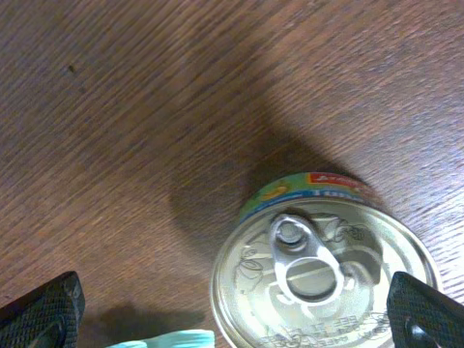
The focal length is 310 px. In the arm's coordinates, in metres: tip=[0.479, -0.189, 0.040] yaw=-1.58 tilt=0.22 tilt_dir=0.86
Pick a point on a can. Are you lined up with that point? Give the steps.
Can: at (315, 249)
Spot straight below the gripper: (241, 268)
Error right in the picture ≈ 0.023 m
Error up in the picture ≈ 0.010 m
Picture right, in the arm's axes = (cos(yaw), sin(yaw)) = (cos(-1.58), sin(-1.58)) = (-0.009, -1.000)
Picture up, in the arm's axes = (-sin(yaw), cos(yaw)) = (1.000, -0.009)
Move = error right · picture right + error up · picture up = 0.023 · (-0.009, -1.000) + 0.010 · (1.000, -0.009) = (0.010, -0.023) m
New position = tip + move = (0.479, -0.189) + (0.010, -0.023) = (0.489, -0.212) m
Distance to move = √(0.010² + (-0.023)²) = 0.025 m
Lined up (within 0.02 m)? 0.025 ≥ 0.02, so no
